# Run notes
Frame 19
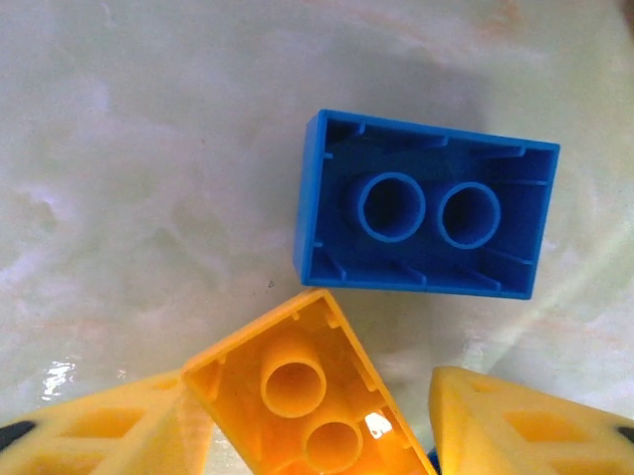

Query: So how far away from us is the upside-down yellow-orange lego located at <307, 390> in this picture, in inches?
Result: 3.2 in
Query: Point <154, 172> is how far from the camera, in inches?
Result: 3.4 in
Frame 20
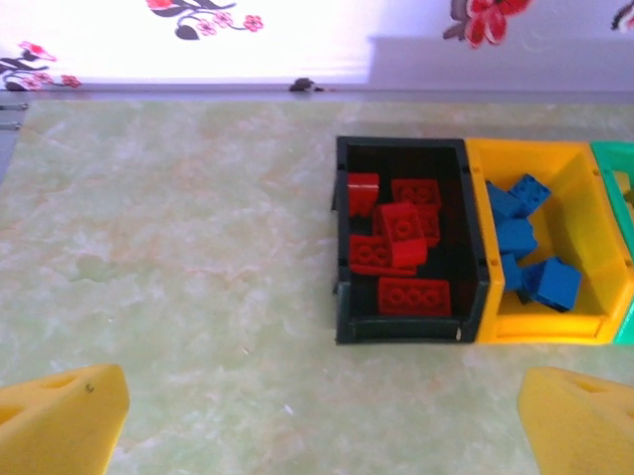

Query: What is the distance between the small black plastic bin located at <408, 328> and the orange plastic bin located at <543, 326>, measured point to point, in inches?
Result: 4.6 in
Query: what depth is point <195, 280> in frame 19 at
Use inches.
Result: 3.6 in
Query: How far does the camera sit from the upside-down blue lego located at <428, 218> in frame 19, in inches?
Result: 3.2 in
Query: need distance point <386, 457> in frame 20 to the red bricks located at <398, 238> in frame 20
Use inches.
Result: 7.3 in
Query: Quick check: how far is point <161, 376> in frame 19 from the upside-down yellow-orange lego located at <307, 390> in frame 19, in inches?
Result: 1.2 in
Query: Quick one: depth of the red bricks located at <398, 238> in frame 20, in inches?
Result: 14.2 in
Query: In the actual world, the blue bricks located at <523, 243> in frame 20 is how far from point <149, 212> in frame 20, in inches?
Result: 14.7 in
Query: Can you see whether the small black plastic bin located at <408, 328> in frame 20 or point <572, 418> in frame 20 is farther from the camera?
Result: The small black plastic bin located at <408, 328> in frame 20
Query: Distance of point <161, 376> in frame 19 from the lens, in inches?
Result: 3.3 in
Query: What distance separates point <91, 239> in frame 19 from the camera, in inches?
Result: 3.4 in
